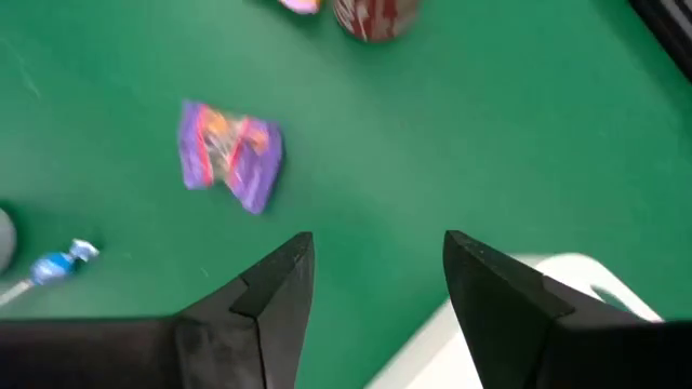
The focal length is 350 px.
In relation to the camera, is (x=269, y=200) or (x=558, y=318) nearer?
(x=558, y=318)

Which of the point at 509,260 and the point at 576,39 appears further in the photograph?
the point at 576,39

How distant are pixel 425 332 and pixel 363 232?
81 mm

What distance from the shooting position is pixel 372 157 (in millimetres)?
262

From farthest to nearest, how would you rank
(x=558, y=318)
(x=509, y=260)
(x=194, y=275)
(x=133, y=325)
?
1. (x=194, y=275)
2. (x=509, y=260)
3. (x=558, y=318)
4. (x=133, y=325)

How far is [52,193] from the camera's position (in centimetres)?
26.4

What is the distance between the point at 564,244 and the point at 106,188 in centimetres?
34.6

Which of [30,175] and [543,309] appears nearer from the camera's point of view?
[543,309]

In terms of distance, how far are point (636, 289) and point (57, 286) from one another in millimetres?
428

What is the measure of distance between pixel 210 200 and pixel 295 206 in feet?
0.212

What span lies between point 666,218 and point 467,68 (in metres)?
0.184

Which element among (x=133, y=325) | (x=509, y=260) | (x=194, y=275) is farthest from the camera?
(x=194, y=275)

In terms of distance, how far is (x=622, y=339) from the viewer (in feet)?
0.149

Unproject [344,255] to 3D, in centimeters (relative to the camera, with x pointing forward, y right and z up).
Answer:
(25.8, 0.1, -4.5)

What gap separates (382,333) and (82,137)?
0.889ft

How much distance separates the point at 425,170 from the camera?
26.1 cm

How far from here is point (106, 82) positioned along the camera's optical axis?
0.269 m

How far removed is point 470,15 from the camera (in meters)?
0.268

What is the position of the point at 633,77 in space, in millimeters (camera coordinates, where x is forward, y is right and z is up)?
(263, 220, 89)

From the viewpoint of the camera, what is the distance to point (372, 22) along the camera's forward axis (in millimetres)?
235

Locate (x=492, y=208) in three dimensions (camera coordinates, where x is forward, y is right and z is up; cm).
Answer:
(25.8, 11.1, -1.0)

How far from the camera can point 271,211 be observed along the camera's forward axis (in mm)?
261

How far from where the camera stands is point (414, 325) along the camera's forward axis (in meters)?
0.254
